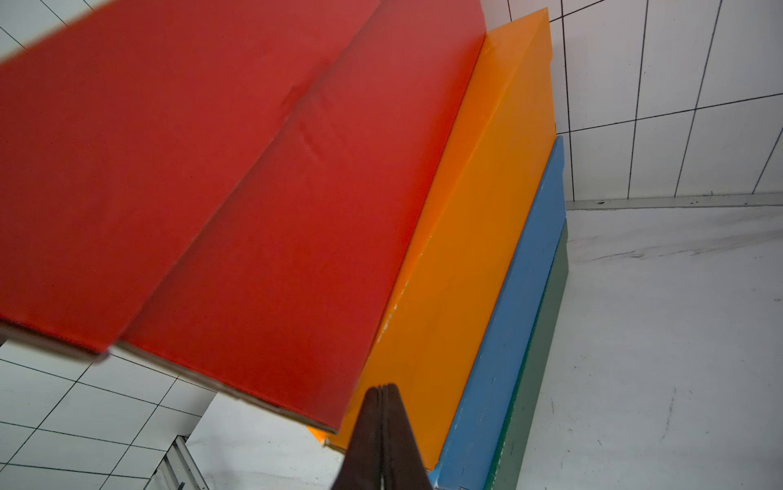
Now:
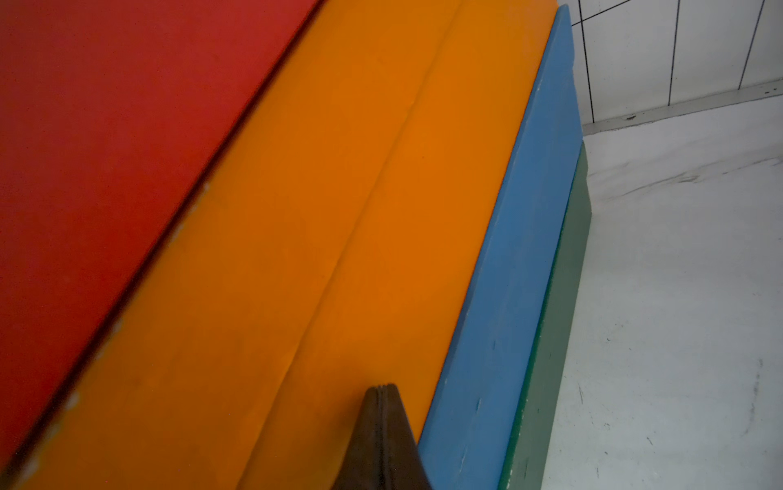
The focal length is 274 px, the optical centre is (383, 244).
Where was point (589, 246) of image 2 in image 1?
[565, 295]
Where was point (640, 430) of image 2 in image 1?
[593, 435]
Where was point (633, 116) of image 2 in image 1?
[602, 202]
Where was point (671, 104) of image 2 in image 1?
[629, 198]
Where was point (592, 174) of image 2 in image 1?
[570, 241]
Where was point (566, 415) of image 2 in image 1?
[541, 422]
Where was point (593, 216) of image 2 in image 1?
[569, 272]
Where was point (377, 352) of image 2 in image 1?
[459, 325]
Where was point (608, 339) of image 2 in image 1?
[575, 367]
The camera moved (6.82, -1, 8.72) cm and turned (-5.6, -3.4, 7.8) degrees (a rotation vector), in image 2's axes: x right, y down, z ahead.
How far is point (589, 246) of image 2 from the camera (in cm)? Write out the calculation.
Same point in image 1: (565, 295)
Lens distortion: small
Without the rotation = (565, 295) rotated by (5.6, 3.4, -7.8) degrees = (591, 242)
Disparity in y = 242 - 246 = -4 px, too small to triangulate
Depth by eye ≈ 33.4 cm
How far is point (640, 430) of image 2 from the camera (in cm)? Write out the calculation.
Same point in image 1: (593, 435)
Lens distortion: small, but non-square pixels can throw off triangulation
Depth by eye ≈ 24.2 cm
